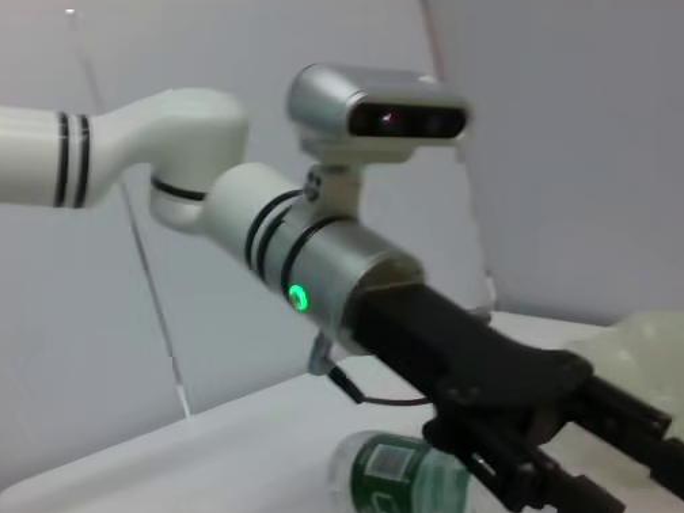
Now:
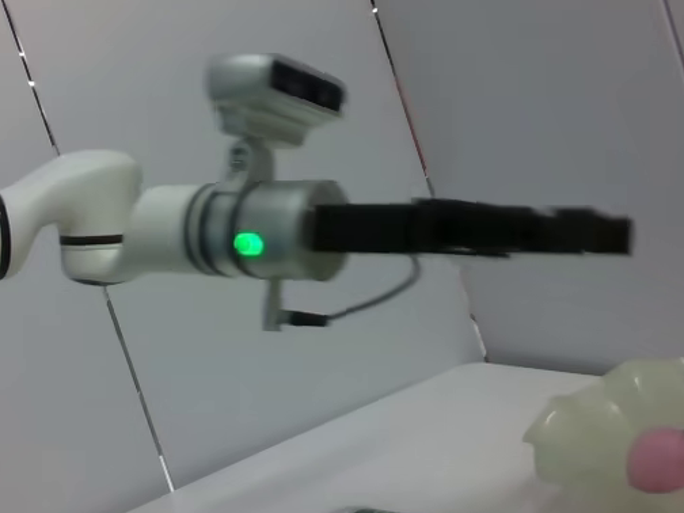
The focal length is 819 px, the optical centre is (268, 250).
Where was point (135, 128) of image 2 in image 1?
[168, 62]
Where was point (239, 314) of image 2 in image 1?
hidden
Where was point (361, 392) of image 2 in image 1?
hidden
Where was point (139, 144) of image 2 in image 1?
[171, 78]
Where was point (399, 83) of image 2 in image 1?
[431, 30]
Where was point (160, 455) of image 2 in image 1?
[179, 384]
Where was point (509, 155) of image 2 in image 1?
[536, 108]
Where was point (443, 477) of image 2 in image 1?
hidden
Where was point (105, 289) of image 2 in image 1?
[132, 220]
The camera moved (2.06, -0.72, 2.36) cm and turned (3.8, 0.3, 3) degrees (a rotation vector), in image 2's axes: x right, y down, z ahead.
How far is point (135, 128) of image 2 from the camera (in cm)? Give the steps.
Same point in image 1: (168, 62)
Lens distortion: small
With the camera's turn undone = (168, 62) rotated by (-3.8, -0.3, -3) degrees = (157, 124)
Shift in x = 157 - 135 = 22 px
Pixels from centre = 157 - 268 = -111 px
Depth = (focal length * move right - pixels from centre * move ahead) / shift = (819 * 2.06 - (-111) * 2.36) / 22 = (1687.14 - (-261.96)) / 22 = 1949.1 / 22 = 88.6 cm
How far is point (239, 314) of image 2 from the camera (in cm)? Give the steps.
Same point in image 1: hidden, so can't triangulate
Depth by eye: about 92.0 cm
